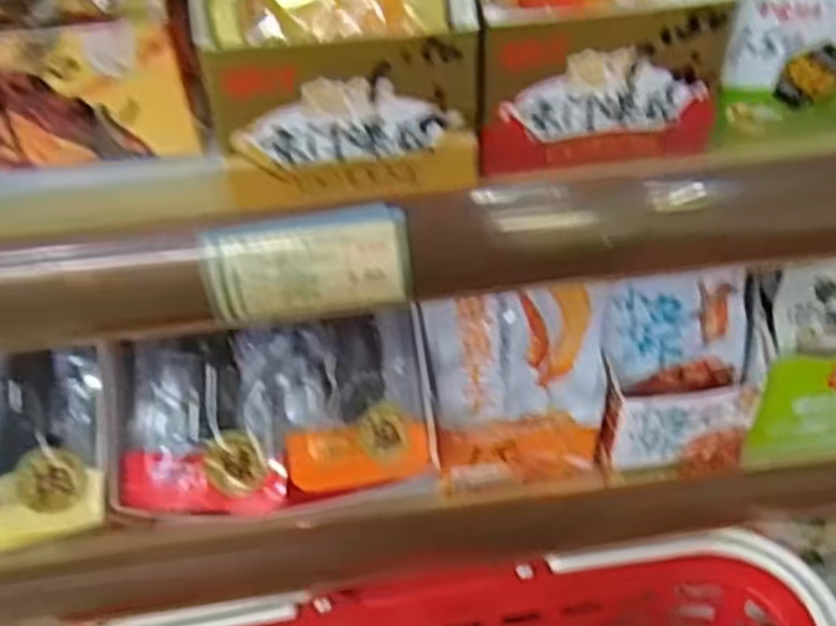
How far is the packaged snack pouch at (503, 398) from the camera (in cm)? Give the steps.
Edge pixels: (515, 290), (515, 484)
True size ≈ 9.2 cm
Size in pixels = 484 − 290 = 194 px
Focal length ≈ 910 px
Depth = focal length × true size ÷ size in pixels = 910 × 9.2 ÷ 194 = 43.2 cm
